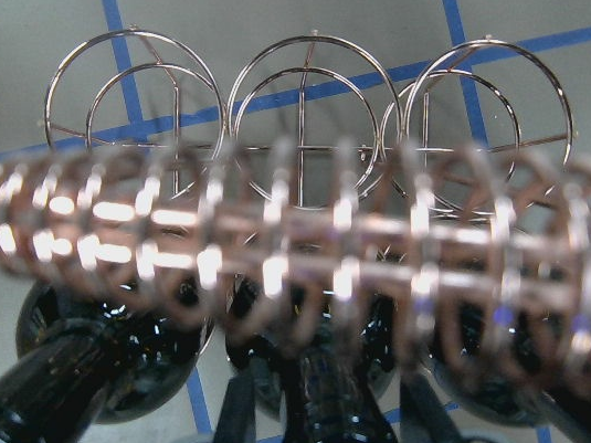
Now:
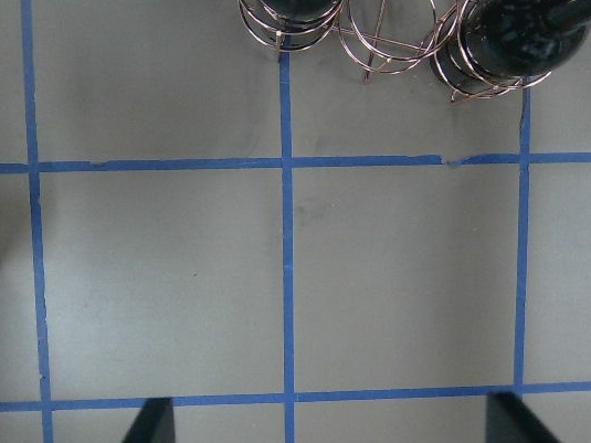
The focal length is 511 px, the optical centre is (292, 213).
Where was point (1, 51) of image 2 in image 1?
out of view
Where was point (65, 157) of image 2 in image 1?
out of view
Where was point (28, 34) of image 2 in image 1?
out of view
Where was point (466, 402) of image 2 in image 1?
out of view
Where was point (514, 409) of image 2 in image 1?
on the gripper
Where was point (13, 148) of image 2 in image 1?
out of view
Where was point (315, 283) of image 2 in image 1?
out of view
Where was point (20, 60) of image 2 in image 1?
out of view
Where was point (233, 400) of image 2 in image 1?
out of view
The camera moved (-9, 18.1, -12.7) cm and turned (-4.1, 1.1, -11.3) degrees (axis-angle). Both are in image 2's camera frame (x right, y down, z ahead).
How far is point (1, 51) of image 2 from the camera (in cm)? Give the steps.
Same point in image 1: out of view, so can't triangulate
Depth by eye ≈ 47.8 cm
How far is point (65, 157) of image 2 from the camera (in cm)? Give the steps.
Same point in image 1: out of view, so can't triangulate
Depth by eye ≈ 48.9 cm
